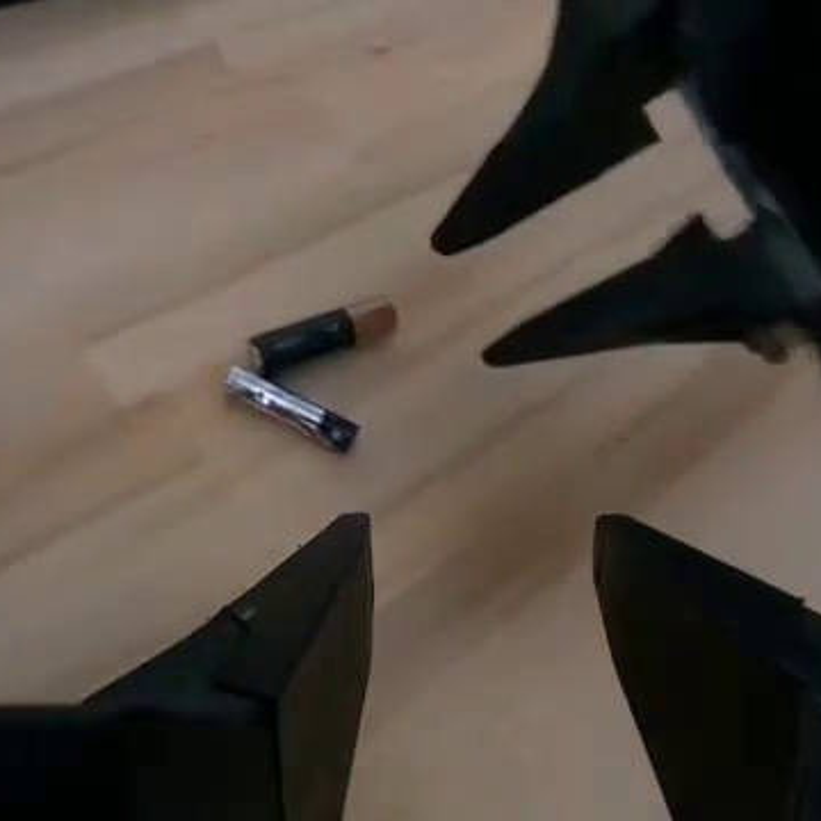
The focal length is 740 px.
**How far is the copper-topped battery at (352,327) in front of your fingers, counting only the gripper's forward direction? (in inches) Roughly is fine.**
Approximately 5 inches.

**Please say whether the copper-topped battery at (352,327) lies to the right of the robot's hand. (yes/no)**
No.

